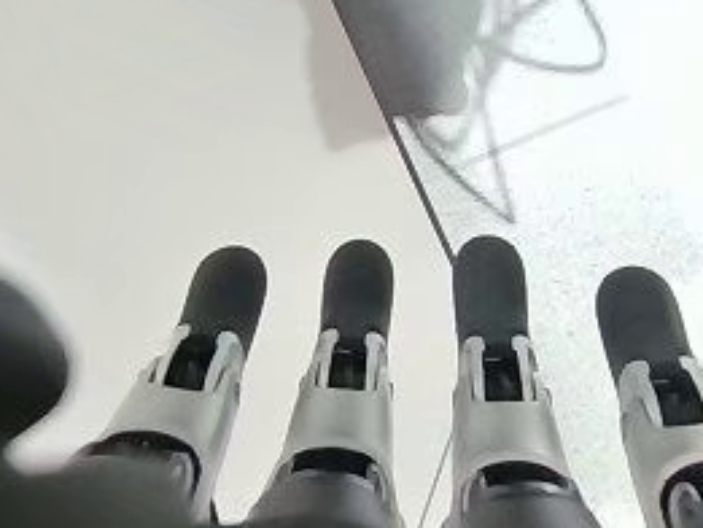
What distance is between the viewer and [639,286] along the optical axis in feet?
0.381

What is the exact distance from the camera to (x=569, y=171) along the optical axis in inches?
23.36

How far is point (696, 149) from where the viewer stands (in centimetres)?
56.6

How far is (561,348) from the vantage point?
2.060ft

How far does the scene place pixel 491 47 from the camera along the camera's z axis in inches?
23.11

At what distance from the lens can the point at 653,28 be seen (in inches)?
21.86

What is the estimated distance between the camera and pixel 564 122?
58.6 centimetres

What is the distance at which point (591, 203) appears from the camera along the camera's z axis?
1.953 feet

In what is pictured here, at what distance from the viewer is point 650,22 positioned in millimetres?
555
